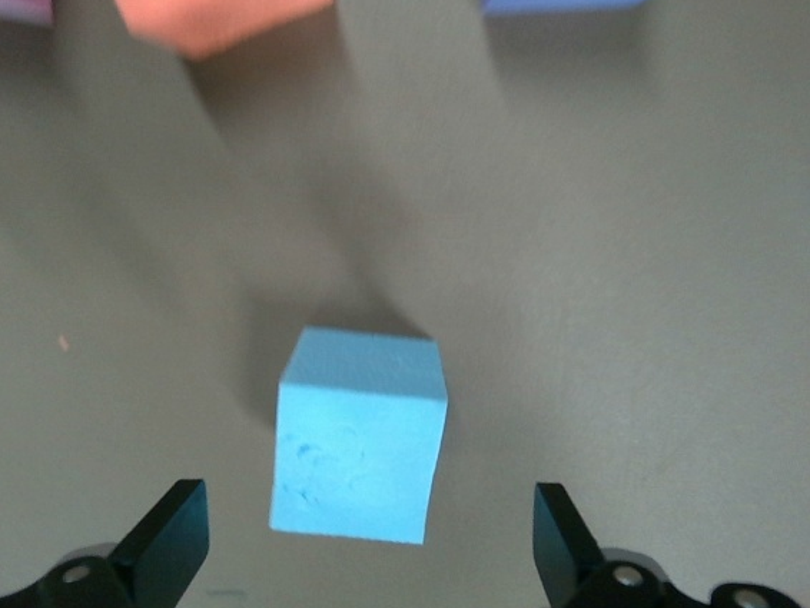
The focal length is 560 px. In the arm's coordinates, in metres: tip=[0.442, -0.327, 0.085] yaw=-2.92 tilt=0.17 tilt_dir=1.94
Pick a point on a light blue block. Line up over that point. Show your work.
Light blue block: at (364, 398)
Spot straight below the gripper: (373, 457)
Offset right in the picture: about -0.002 m
Offset up in the picture: about 0.023 m
Picture right, in the arm's axes = (cos(yaw), sin(yaw)) = (cos(-2.92), sin(-2.92)) = (-0.976, -0.220)
Picture up, in the arm's axes = (-sin(yaw), cos(yaw)) = (0.220, -0.976)
Move = offset right * picture right + offset up * picture up = -0.002 * (-0.976, -0.220) + 0.023 * (0.220, -0.976) = (0.007, -0.022) m
New position = tip + move = (0.442, -0.327) + (0.007, -0.022) = (0.449, -0.349) m
Distance to move = sqrt(0.007^2 + (-0.022)^2) = 0.023 m
Lined up to begin with (within 0.02 m)? 0.023 >= 0.02, so no
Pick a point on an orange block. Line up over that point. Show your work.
Orange block: at (192, 3)
Spot straight below the gripper: (373, 457)
Offset right in the picture: about -0.046 m
Offset up in the picture: about 0.147 m
Picture right, in the arm's axes = (cos(yaw), sin(yaw)) = (cos(-2.92), sin(-2.92)) = (-0.976, -0.220)
Picture up, in the arm's axes = (-sin(yaw), cos(yaw)) = (0.220, -0.976)
Move = offset right * picture right + offset up * picture up = -0.046 * (-0.976, -0.220) + 0.147 * (0.220, -0.976) = (0.077, -0.133) m
New position = tip + move = (0.442, -0.327) + (0.077, -0.133) = (0.519, -0.460) m
Distance to move = sqrt(0.077^2 + (-0.133)^2) = 0.154 m
Lined up to begin with (within 0.02 m)? 0.154 >= 0.02, so no
